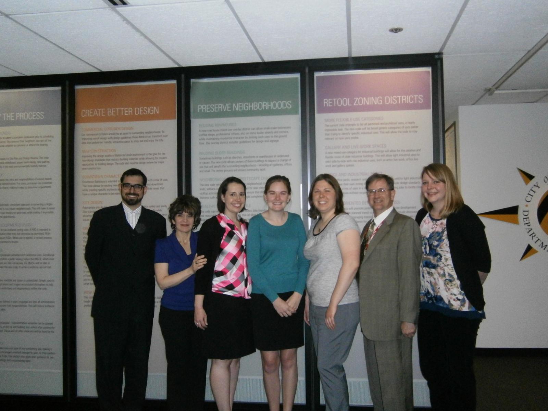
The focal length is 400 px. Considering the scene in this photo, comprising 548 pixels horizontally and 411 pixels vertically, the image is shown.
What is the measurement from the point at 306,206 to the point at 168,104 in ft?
4.91

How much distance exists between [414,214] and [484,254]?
99cm

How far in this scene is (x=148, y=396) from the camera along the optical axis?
334 cm

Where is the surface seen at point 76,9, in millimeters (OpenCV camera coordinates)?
(-1207, -1201, 2416)

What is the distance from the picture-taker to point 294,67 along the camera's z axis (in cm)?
334

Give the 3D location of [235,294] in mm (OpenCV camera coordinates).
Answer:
(-237, 550, 2457)

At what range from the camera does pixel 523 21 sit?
8.61 ft

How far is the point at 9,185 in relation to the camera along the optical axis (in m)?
3.57

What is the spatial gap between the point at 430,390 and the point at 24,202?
359 centimetres

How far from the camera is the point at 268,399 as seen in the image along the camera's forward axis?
2.61 metres

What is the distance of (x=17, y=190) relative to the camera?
3.55 meters

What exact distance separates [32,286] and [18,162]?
112 cm

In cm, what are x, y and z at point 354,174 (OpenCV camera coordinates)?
(66, -25, 326)

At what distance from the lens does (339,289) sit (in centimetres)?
225

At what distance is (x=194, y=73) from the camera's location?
3414 millimetres

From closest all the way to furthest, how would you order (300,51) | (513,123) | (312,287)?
(312,287) → (300,51) → (513,123)

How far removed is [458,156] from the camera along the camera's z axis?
4707 millimetres

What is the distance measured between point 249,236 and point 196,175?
3.78ft

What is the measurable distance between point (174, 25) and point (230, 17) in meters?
0.40

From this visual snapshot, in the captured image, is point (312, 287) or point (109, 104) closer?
point (312, 287)

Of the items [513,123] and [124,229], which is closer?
[124,229]

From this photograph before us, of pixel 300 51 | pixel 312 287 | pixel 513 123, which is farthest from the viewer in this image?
pixel 513 123

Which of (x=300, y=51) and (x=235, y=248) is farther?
(x=300, y=51)
